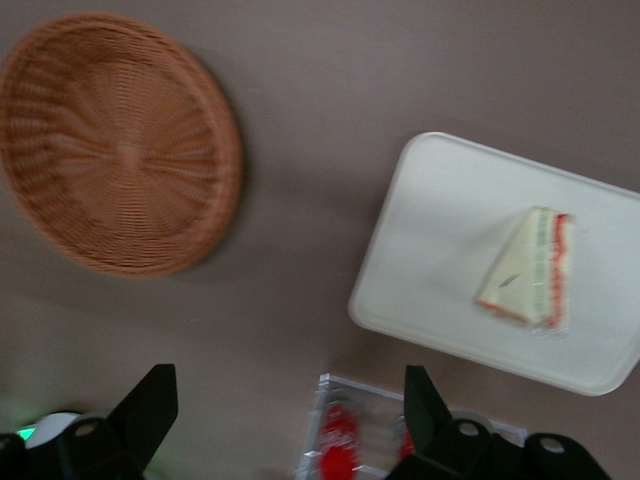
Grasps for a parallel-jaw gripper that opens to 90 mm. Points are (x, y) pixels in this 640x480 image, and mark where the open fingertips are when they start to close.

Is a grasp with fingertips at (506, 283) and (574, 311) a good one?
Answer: Yes

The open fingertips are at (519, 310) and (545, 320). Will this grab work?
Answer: No

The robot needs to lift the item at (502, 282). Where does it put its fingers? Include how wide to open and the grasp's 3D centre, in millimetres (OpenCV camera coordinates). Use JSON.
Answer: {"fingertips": [[496, 328], [577, 304]], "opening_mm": 87, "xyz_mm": [237, 79, 428]}

